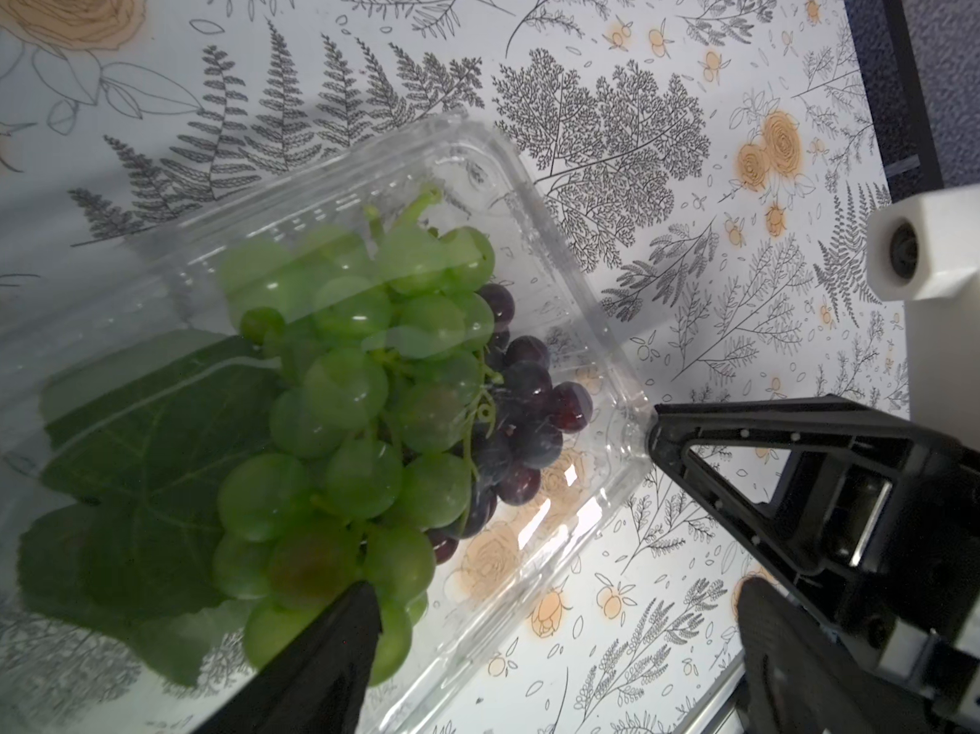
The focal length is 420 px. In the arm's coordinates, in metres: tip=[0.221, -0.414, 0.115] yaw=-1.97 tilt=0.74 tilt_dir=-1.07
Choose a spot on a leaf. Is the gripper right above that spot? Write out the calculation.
Leaf: pixel (161, 98)
Going straight down, the gripper lands at: (476, 533)
Gap right in the image ≈ -0.099 m
Gap up in the image ≈ 0.139 m
Image right, in the arm's axes = (cos(yaw), sin(yaw)) = (cos(-1.97), sin(-1.97)) = (-0.389, -0.921)
Image up, in the arm's axes = (-sin(yaw), cos(yaw)) = (0.921, -0.389)
Move = gap right × image right + gap up × image up = -0.099 × (-0.389, -0.921) + 0.139 × (0.921, -0.389) = (0.167, 0.037) m
Goal = tip + move = (0.221, -0.414) + (0.167, 0.037) = (0.388, -0.377) m
Length of the move = √(0.167² + 0.037²) = 0.171 m
Lined up (within 0.02 m)? 0.171 ≥ 0.02, so no
